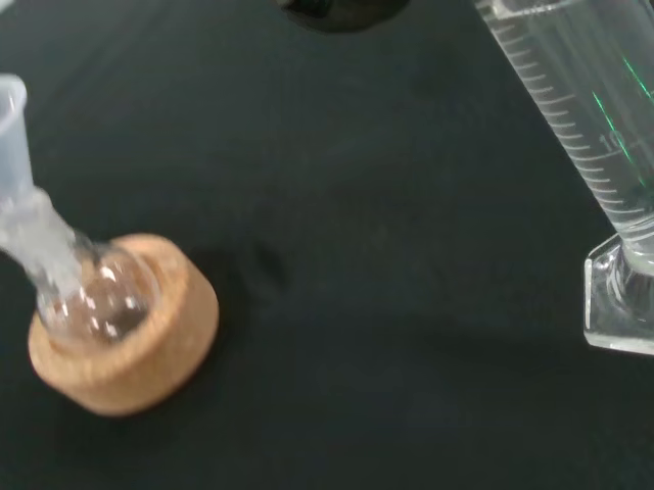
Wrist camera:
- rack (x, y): not found
